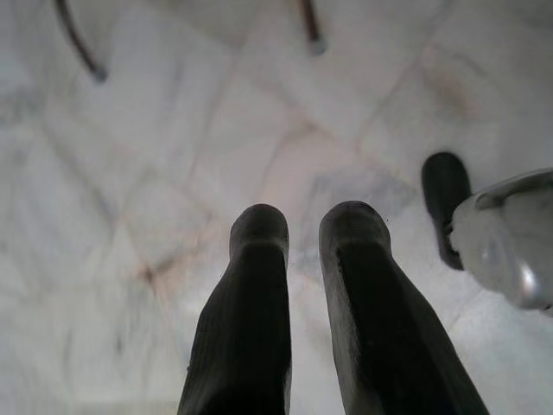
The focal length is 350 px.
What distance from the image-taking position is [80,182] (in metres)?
0.800

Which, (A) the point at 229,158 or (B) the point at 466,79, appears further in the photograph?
(A) the point at 229,158

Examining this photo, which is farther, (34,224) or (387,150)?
(34,224)

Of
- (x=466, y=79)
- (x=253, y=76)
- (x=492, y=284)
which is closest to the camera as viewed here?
(x=492, y=284)

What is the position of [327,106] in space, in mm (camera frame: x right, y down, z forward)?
(80, -169, 600)

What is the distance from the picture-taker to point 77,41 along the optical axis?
705mm

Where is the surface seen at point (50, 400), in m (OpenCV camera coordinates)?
(-0.580, 0.490, 0.900)

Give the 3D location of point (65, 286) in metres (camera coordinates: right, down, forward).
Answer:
(-0.509, 0.189, 0.842)

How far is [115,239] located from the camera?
2.542 ft

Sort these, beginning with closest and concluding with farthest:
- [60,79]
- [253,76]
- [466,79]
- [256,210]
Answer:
[256,210]
[466,79]
[253,76]
[60,79]

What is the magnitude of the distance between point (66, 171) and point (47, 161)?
63 millimetres

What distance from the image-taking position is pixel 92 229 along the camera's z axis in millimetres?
797

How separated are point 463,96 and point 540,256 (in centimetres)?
40.1

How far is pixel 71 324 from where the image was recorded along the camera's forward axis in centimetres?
84.9

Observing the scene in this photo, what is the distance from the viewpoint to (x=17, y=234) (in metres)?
0.872

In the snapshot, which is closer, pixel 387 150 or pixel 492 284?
pixel 492 284

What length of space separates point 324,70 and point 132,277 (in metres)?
0.575

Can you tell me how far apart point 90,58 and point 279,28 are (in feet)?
1.343

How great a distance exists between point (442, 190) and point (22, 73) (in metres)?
0.954

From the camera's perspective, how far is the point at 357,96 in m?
0.585

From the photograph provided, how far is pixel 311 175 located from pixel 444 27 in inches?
12.01

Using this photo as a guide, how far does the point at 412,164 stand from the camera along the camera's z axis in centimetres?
57.5

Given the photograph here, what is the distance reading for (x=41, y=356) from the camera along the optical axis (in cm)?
89.1
